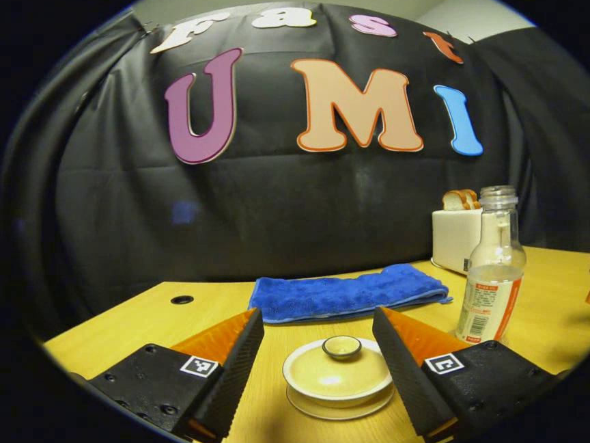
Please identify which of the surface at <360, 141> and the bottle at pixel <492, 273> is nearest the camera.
It's the bottle at pixel <492, 273>.

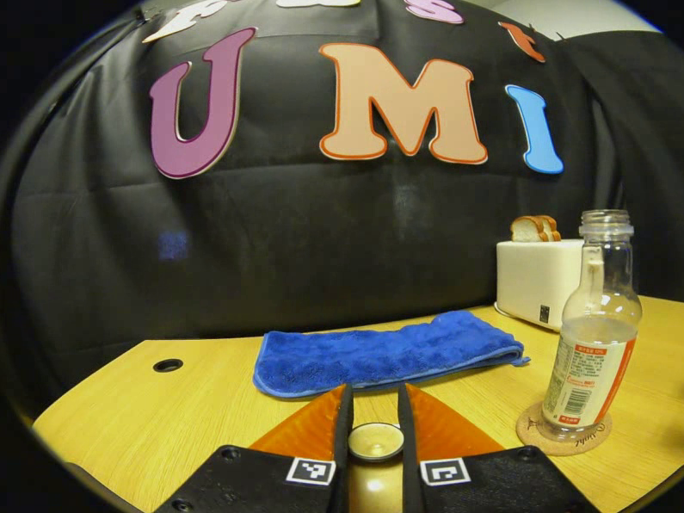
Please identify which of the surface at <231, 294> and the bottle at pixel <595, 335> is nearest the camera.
It's the bottle at pixel <595, 335>.

